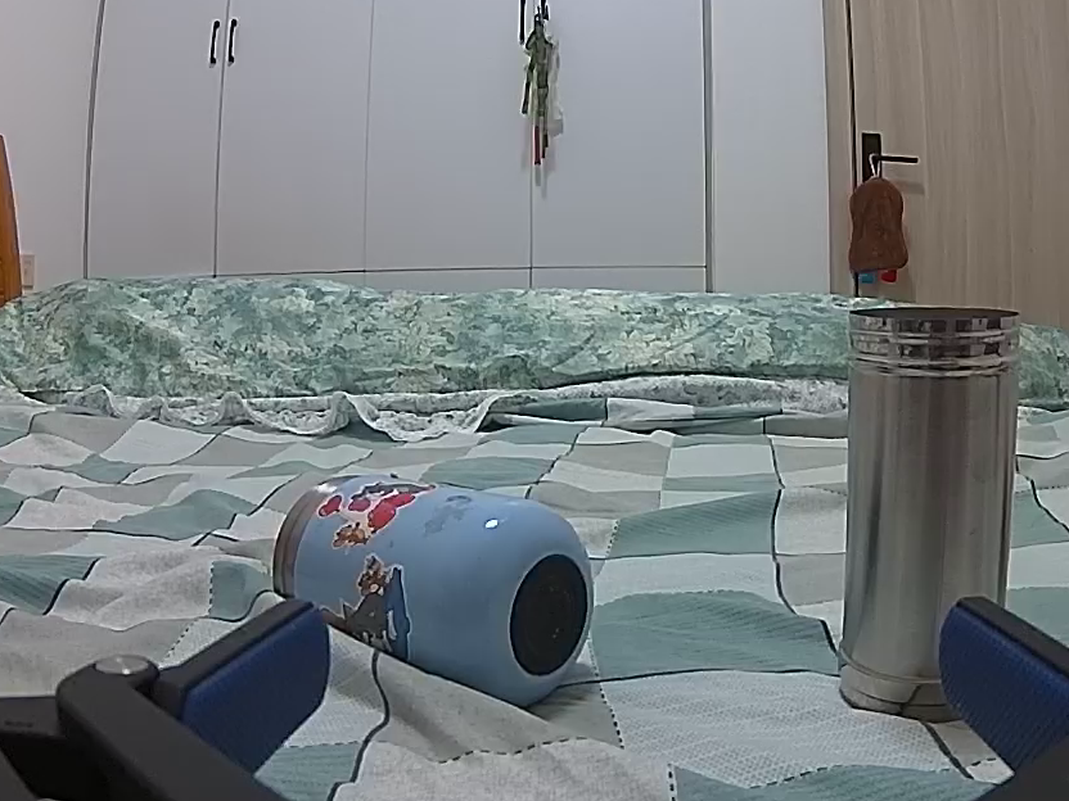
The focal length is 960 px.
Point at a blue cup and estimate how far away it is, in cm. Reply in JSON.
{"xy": [436, 585], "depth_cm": 32.8}
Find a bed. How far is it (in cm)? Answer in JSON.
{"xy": [707, 541], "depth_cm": 59.6}
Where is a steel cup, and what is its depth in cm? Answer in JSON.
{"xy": [925, 502], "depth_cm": 32.4}
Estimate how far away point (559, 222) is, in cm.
236.3
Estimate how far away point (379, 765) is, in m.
0.268
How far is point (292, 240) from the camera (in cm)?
237.4
